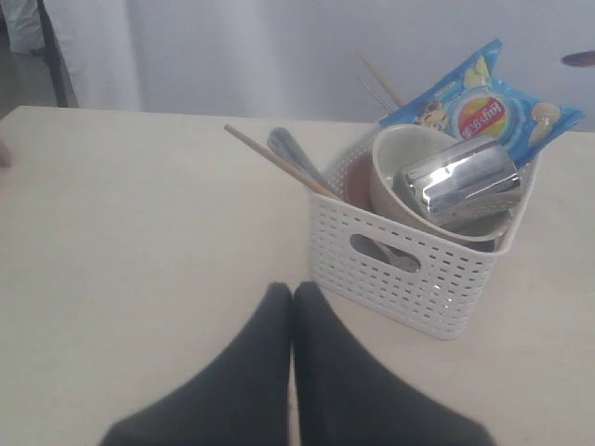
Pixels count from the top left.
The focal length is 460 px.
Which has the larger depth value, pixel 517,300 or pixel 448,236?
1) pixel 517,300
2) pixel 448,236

1

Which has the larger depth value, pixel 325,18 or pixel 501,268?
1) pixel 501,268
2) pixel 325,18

2

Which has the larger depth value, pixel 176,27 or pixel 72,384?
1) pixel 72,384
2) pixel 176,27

2

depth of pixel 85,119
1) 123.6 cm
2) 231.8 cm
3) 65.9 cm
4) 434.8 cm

3

